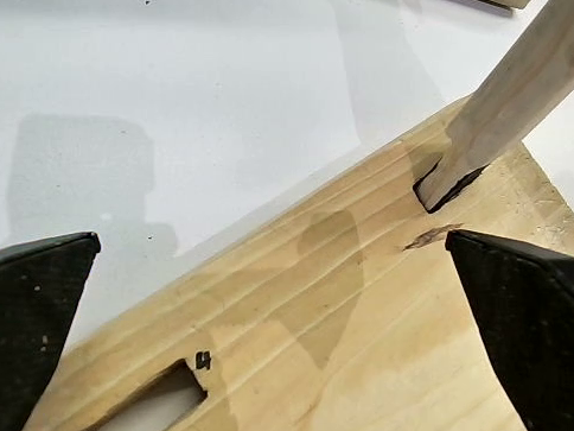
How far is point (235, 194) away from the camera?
0.15m

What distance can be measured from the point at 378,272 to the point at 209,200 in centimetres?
7.3

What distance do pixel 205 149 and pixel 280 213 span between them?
0.141 feet

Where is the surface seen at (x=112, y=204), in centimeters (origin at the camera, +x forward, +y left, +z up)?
(13.6, 6.8, 0.4)

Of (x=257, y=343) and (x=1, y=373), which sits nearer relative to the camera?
(x=1, y=373)

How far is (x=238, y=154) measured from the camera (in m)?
0.16

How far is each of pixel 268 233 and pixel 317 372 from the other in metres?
0.05

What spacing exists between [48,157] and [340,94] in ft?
0.44

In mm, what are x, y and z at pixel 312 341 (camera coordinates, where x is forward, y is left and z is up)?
(126, -9, -44)

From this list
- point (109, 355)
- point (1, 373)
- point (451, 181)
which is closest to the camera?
point (1, 373)

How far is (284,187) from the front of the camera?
0.16 m

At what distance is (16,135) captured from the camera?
0.438ft

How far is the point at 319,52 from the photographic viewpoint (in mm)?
187

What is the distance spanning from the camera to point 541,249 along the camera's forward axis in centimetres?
7.6

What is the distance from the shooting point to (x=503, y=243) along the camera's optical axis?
85 millimetres

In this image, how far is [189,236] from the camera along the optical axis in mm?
140

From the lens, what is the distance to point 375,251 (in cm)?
13.8

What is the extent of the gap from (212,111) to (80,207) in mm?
69

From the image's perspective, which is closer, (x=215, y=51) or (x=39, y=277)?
(x=39, y=277)

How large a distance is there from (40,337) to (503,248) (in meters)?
0.10

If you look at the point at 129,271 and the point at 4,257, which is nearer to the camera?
the point at 4,257

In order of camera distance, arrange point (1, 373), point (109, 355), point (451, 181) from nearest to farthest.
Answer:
point (1, 373) < point (109, 355) < point (451, 181)

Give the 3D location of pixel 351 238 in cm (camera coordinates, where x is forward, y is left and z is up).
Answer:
(14.4, -2.5, -0.9)
